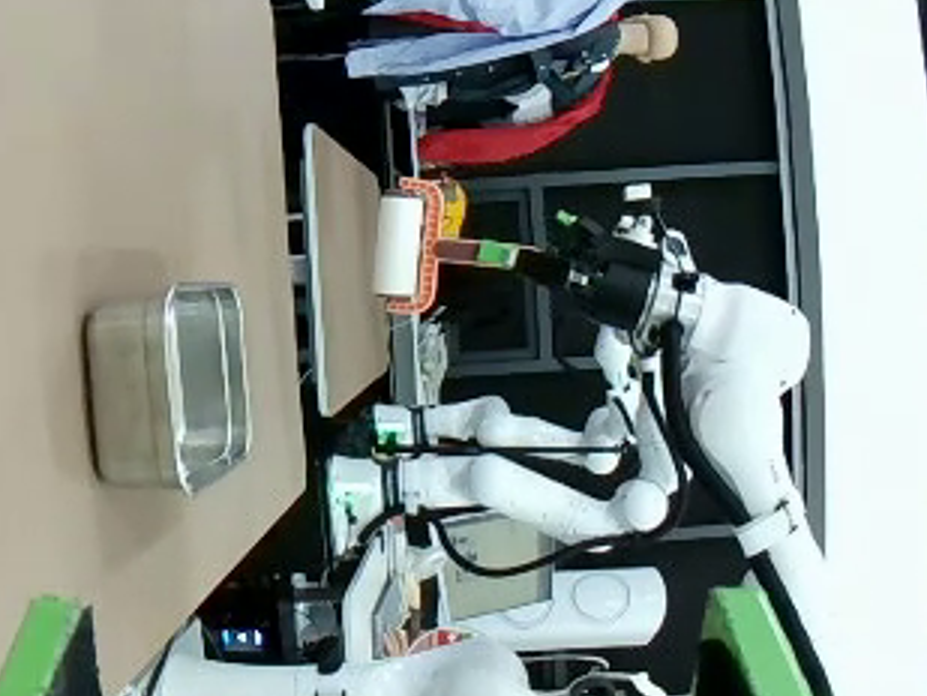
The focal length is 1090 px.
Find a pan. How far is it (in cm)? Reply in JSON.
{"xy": [166, 382], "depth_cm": 60.0}
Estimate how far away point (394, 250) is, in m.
1.094
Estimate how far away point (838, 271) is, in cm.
439.7
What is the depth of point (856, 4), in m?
4.269
